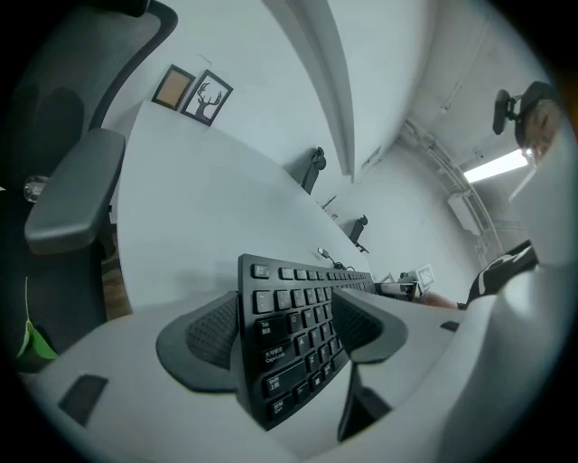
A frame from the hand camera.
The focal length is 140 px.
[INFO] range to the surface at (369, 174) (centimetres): 271
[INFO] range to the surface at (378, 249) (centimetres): 272
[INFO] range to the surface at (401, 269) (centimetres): 248
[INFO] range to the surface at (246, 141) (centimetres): 68
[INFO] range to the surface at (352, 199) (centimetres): 294
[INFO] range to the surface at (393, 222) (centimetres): 255
